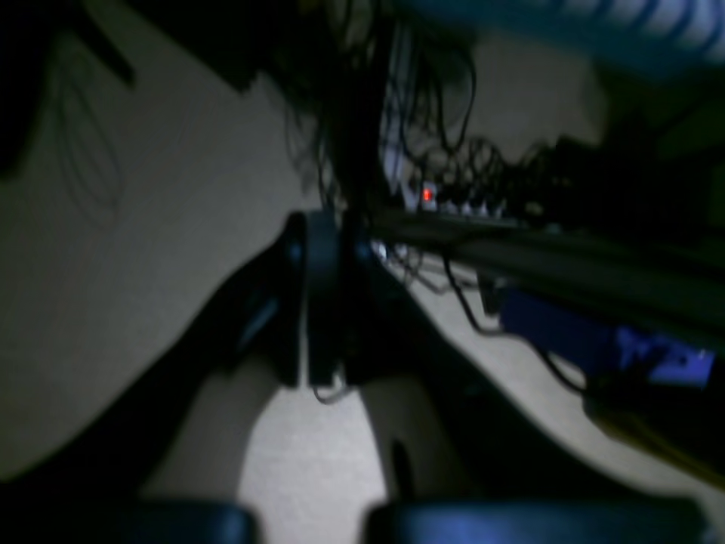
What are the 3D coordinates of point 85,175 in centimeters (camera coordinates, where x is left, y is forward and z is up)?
(33.2, 46.0, 11.6)

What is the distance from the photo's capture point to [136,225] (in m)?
0.485

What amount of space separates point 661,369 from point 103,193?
578 mm

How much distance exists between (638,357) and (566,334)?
4.8 cm

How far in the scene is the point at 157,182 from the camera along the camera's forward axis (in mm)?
483

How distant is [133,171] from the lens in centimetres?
47.4

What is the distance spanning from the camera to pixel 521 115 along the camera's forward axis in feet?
1.704

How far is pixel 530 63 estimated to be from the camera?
1.677 ft

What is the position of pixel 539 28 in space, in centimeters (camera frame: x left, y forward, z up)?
(-8.0, 19.7, 11.2)

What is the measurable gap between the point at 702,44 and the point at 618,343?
0.635ft

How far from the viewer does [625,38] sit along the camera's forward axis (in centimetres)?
19.3

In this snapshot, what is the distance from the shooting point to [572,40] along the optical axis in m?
0.203

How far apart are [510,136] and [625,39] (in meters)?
0.339

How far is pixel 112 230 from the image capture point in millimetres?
478

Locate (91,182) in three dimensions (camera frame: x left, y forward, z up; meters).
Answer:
(0.327, 0.463, 0.108)

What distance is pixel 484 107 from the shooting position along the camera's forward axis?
1.657ft
